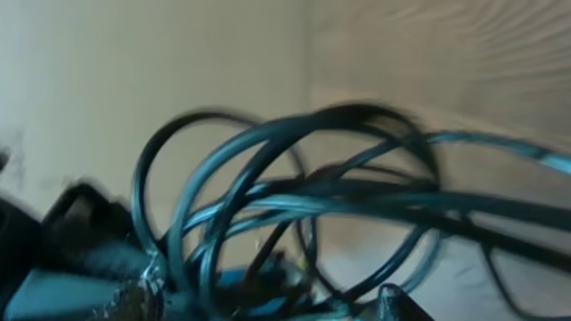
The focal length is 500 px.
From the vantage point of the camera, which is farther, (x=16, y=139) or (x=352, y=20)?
(x=16, y=139)

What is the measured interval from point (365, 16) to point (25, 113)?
0.599 m

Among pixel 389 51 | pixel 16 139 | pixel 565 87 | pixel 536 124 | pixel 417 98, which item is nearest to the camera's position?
pixel 565 87

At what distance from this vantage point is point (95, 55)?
0.866m

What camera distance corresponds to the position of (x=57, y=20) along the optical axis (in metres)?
0.836

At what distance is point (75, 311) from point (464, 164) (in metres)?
0.447

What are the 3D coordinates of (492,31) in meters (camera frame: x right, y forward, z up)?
(0.203, 0.482, 0.127)

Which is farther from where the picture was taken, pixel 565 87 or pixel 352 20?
pixel 352 20

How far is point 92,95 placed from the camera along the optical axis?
87.6 cm

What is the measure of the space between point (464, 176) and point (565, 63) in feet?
0.563

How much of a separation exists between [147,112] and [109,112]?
6.8 centimetres

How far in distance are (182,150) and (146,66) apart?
0.562ft

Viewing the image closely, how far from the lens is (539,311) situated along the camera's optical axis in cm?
45.9

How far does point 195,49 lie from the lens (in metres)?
0.918

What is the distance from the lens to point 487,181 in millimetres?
508

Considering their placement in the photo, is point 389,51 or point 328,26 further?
point 328,26

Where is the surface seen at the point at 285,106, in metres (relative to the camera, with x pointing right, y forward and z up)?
(0.000, 0.996, 0.110)

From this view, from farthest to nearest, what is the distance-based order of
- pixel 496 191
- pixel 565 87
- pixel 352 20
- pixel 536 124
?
pixel 352 20, pixel 496 191, pixel 536 124, pixel 565 87

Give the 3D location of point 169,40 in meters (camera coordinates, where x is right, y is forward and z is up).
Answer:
(-0.215, 0.899, 0.222)

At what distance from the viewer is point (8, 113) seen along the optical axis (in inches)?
33.10

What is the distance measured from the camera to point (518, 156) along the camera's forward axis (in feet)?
1.525

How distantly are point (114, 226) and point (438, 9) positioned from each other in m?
0.454

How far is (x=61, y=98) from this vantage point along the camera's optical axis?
862mm
